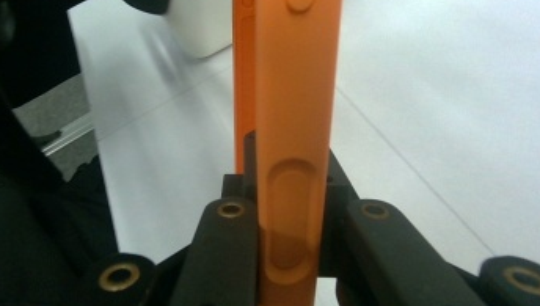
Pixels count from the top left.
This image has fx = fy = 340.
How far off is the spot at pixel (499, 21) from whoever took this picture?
around 26.5 cm
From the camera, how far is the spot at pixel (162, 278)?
around 6.2 cm
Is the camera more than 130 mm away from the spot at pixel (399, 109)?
yes
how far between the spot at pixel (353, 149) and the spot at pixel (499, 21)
around 15.5 cm
